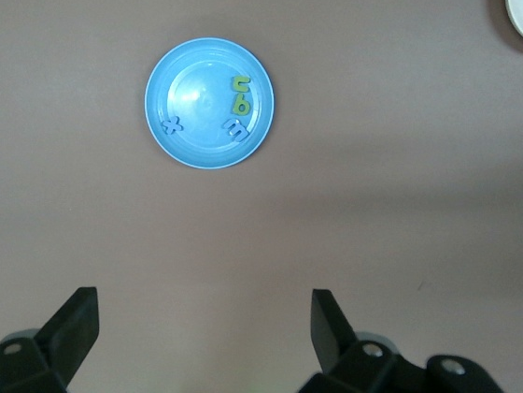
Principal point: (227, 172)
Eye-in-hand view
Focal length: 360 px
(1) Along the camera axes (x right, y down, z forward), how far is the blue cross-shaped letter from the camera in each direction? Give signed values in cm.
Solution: [-8.9, -7.7, 57.7]
